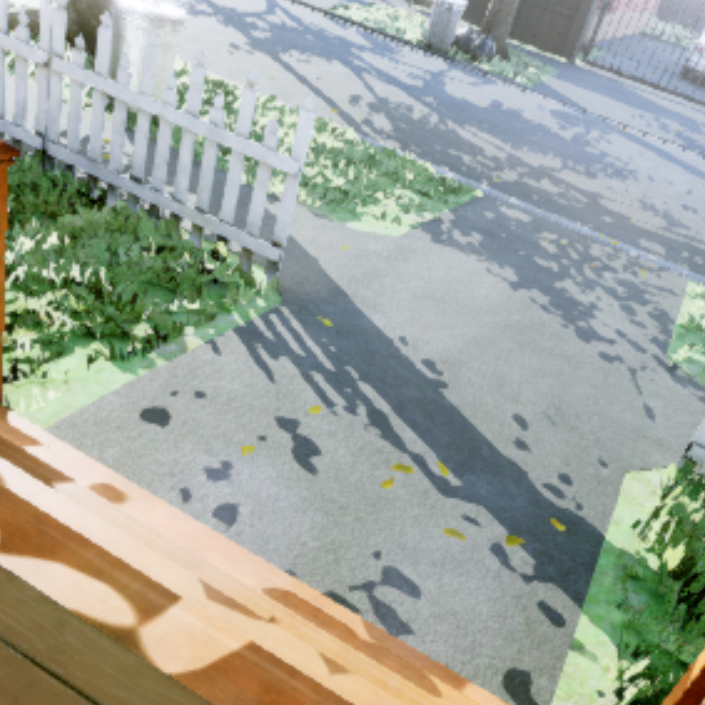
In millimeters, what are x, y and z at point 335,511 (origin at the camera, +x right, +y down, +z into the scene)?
(-75, 696, 3411)

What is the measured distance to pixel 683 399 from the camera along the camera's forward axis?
17.9ft

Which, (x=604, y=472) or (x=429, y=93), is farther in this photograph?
(x=429, y=93)

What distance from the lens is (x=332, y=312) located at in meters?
5.17

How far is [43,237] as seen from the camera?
4.89 meters

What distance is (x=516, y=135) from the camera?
37.7 ft

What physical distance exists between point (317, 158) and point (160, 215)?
2.80 m

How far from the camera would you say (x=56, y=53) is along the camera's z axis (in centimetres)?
543

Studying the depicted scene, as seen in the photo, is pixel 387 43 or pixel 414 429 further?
pixel 387 43

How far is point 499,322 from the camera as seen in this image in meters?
5.73

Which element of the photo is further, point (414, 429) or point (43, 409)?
point (414, 429)

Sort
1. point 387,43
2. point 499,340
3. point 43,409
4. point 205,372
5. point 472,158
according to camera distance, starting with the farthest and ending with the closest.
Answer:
point 387,43 → point 472,158 → point 499,340 → point 205,372 → point 43,409

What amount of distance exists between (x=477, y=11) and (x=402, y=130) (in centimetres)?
1057

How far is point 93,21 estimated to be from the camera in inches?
347

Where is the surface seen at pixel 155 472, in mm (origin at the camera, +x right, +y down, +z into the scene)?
(-826, 509, 3327)

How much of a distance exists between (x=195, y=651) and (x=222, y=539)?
1155mm

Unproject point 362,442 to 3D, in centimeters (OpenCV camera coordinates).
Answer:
(5, 45, 395)

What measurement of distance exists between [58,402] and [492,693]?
7.26 ft

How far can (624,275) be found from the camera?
7.53 meters

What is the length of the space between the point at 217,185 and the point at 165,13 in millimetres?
1701

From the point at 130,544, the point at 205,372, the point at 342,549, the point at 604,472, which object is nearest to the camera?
the point at 130,544

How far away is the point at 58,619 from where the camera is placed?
1705mm

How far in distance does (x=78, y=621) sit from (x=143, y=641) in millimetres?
150
